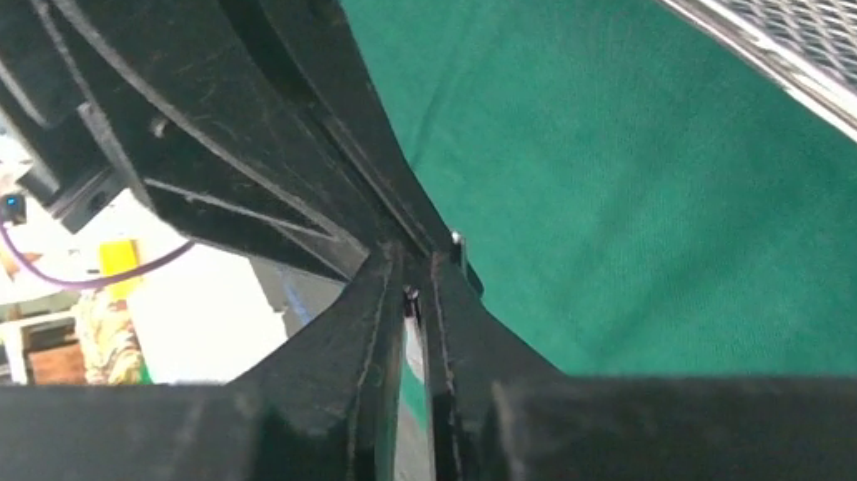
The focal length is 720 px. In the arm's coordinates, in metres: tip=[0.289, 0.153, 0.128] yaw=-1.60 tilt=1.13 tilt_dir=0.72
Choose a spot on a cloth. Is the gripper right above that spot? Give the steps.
Cloth: at (699, 242)
Spot straight below the gripper: (736, 207)
Offset right in the image ≈ -0.013 m
Offset up in the image ≈ -0.013 m
Image right, in the arm's axes = (cos(yaw), sin(yaw)) = (cos(-1.60), sin(-1.60)) = (-0.029, -1.000)
Image up, in the arm's axes = (-sin(yaw), cos(yaw)) = (1.000, -0.029)
Move = offset right * image right + offset up * image up = -0.013 * (-0.029, -1.000) + (-0.013) * (1.000, -0.029) = (-0.013, 0.013) m
Target = tip + move = (0.289, 0.153) + (-0.013, 0.013) = (0.276, 0.166) m
Distance to move = sqrt((-0.013)^2 + 0.013^2) = 0.018 m
Lined up (within 0.02 m)? 0.018 < 0.02, so yes
